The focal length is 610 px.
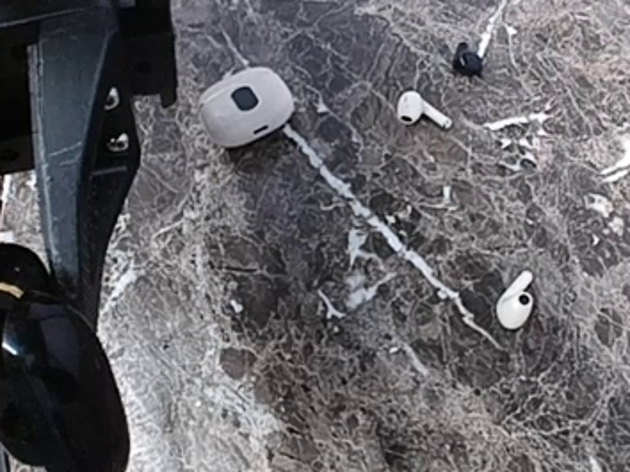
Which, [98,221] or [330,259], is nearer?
[98,221]

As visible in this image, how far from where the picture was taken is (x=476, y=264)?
0.946 ft

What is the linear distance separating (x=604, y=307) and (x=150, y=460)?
22.3 centimetres

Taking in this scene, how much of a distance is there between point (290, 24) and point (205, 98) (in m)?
0.100

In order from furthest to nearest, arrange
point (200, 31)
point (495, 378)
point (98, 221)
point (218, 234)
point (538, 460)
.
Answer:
1. point (200, 31)
2. point (218, 234)
3. point (495, 378)
4. point (538, 460)
5. point (98, 221)

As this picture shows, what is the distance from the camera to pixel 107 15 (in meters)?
0.140

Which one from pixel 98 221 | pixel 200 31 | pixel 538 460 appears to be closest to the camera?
pixel 98 221

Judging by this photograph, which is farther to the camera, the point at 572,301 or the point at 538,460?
the point at 572,301

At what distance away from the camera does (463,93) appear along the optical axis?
1.142 ft

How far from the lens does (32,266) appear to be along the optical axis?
0.420ft

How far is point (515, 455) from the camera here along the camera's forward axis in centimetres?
23.9

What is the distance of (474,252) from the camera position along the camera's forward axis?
0.292m

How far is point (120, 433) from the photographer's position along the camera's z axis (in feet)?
0.389

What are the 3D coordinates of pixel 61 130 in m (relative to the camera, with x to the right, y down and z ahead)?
(-0.060, -0.024, 0.135)

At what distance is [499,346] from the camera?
26.5cm

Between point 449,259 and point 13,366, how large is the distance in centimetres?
22.3

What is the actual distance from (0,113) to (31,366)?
94 mm

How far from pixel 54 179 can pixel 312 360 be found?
0.168 m

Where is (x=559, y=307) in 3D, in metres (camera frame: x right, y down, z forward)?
(0.115, 0.034, 0.270)

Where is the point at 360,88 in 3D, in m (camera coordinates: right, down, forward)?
(0.027, -0.089, 0.360)

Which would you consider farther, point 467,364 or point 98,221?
point 467,364

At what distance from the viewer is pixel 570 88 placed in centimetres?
34.0

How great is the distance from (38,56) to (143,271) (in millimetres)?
188
